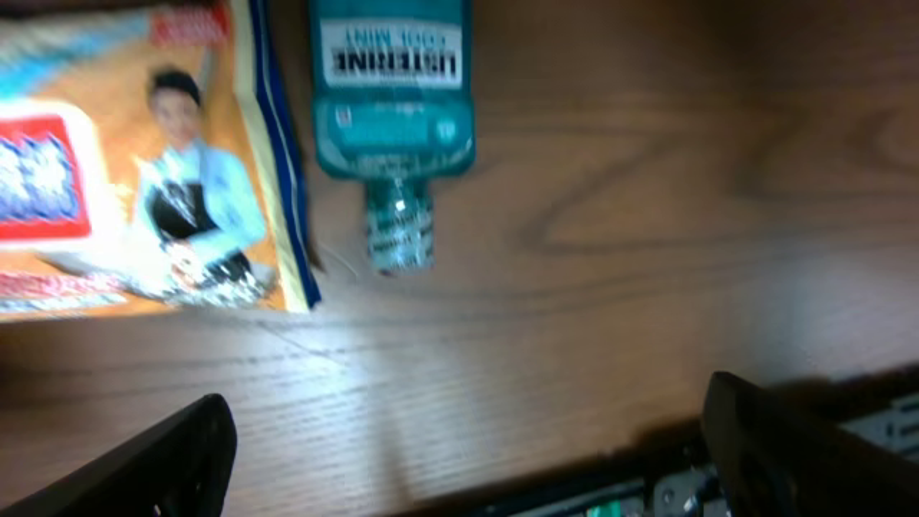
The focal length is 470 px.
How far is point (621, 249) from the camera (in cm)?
27.4
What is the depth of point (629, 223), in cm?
27.2
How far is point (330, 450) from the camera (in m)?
0.260
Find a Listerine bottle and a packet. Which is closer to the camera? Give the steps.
Listerine bottle: at (394, 121), depth ≈ 18.8 cm
Packet: at (154, 196), depth ≈ 16.5 cm
Comparison: 16.5 < 18.8
Closer to the camera: packet
